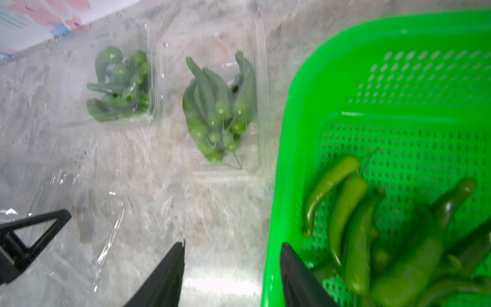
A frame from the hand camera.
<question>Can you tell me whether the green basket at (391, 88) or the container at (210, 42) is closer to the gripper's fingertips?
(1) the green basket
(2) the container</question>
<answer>1</answer>
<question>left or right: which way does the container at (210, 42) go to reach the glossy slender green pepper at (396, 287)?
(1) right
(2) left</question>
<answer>1</answer>
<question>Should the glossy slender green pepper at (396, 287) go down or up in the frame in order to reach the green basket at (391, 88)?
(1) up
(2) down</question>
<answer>1</answer>
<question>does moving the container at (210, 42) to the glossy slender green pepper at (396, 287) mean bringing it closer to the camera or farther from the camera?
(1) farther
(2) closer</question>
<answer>2</answer>
